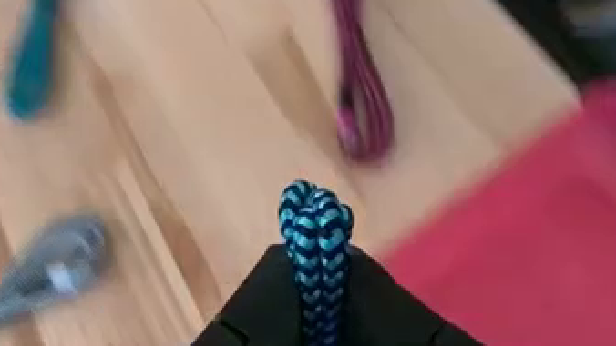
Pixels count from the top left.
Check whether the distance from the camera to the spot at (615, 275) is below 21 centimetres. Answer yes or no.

No.

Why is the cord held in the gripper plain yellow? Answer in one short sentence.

It isn't yellow; the cord in the gripper is patterned in light and dark blue.

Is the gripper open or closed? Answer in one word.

Closed

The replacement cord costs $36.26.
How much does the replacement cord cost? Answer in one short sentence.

The replacement cord costs $36.26.

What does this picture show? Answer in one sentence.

A dark gripper holds a looped, patterned blue cord above a pale wooden surface, with a bundled purplish cord, a flat pinkish-red item and other blurry objects in the background.

